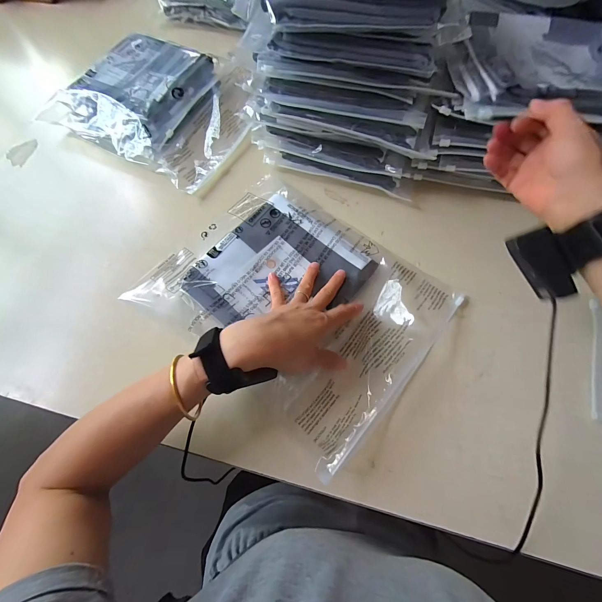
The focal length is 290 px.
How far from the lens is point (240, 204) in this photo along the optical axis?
442mm

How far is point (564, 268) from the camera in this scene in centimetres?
26.4

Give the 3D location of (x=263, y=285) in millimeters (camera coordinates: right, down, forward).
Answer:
(-49, -20, 390)

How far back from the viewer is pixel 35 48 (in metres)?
0.827

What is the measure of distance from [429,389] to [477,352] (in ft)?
0.261

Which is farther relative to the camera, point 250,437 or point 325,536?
point 250,437

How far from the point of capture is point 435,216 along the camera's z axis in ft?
1.501

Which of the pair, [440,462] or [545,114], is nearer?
[545,114]

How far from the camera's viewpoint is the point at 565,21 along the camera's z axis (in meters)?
0.469

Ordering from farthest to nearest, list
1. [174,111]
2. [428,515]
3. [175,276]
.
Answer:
[174,111], [175,276], [428,515]

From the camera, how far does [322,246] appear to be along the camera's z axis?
412mm

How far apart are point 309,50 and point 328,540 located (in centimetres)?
50.1

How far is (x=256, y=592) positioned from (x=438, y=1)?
0.533m

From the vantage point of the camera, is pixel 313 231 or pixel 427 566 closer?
pixel 427 566

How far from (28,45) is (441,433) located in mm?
1357

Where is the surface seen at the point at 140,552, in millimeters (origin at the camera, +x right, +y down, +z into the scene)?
(-448, 704, 824)

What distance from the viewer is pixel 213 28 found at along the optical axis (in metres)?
0.652

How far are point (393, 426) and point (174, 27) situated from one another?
931mm

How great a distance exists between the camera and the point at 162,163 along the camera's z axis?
492 mm

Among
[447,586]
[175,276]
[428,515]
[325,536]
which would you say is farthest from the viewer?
[175,276]

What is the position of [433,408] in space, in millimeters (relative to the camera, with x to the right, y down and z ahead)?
(157, 127, 349)

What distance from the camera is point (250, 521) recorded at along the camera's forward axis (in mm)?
407

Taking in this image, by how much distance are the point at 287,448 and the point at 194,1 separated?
0.888m
